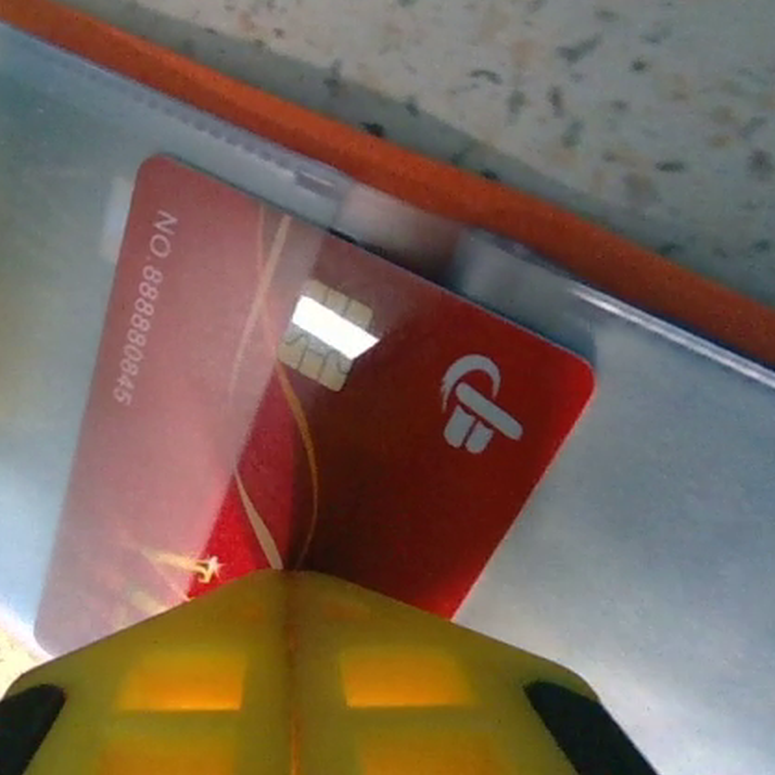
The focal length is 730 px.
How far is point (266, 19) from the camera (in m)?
0.082
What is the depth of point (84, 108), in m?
0.090
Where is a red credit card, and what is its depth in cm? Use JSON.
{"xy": [304, 406], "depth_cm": 8.7}
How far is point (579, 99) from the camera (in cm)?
7.0
